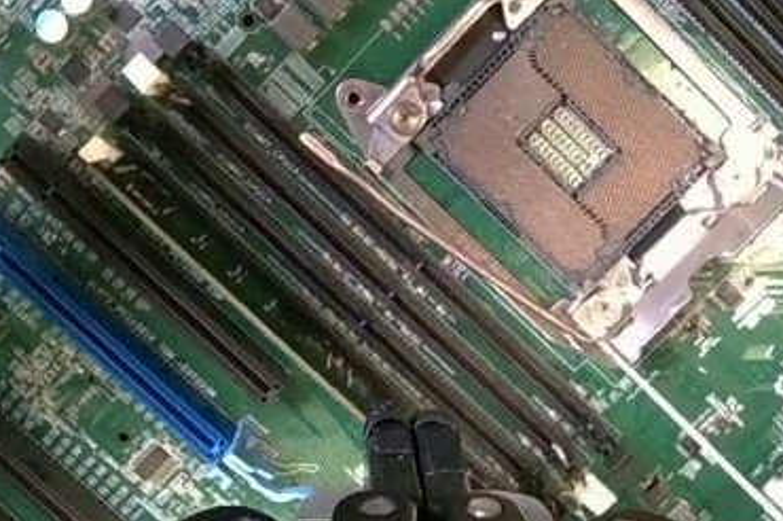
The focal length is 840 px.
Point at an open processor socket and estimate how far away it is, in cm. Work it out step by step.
Pixel: (570, 145)
Opposite edges: (450, 27), (702, 266)
Apparent size = sqrt((702 - 450)^2 + (266 - 27)^2) = 347 px
Real size: about 8.5 cm
Depth = focal length * real size / apparent size = 840 * 8.5 / 347 = 20.6 cm
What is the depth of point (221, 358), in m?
0.207
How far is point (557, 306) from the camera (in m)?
0.211
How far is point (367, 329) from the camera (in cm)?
21.1
